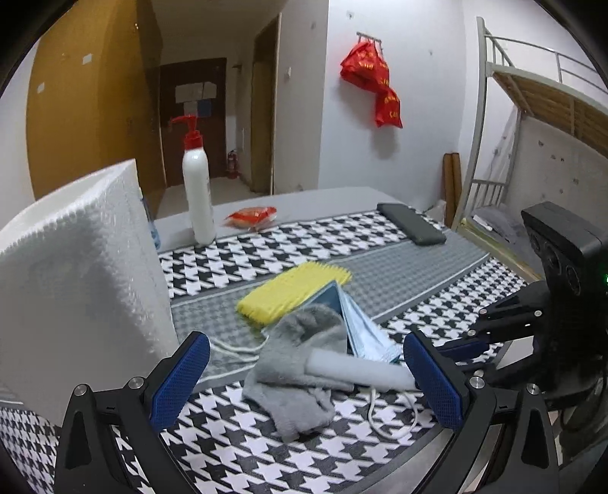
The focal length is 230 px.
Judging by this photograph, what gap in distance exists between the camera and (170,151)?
9.450ft

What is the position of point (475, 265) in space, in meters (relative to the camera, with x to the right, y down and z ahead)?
(0.296, 0.001, 0.332)

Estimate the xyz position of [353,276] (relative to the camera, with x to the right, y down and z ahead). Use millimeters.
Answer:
(61, 15, 295)

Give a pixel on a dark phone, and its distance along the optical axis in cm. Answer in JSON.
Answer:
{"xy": [412, 230], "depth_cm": 39.2}

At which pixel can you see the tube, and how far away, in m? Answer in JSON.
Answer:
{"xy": [357, 371], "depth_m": 0.167}

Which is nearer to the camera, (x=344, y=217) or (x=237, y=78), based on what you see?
(x=344, y=217)

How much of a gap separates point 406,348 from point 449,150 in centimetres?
241.3

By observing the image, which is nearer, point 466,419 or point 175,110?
point 466,419

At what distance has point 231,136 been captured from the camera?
320.1 cm

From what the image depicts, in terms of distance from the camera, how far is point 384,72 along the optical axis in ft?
3.27

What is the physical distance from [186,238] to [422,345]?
38.2cm

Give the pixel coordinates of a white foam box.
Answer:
(76,274)

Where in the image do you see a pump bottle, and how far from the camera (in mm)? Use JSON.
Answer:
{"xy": [198, 190], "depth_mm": 292}

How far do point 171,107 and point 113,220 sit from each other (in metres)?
3.85

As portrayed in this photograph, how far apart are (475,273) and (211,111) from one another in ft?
12.65

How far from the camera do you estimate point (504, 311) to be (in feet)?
0.45

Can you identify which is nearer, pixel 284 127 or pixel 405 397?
pixel 405 397

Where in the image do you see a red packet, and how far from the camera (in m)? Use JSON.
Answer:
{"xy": [253, 217], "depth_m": 0.380}

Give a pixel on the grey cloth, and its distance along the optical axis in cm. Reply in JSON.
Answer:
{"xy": [300, 361], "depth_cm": 17.0}

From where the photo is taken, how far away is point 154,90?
6.630ft

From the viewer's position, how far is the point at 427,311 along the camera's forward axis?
24.4 centimetres

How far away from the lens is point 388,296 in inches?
10.41

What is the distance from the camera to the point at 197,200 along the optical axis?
299 millimetres
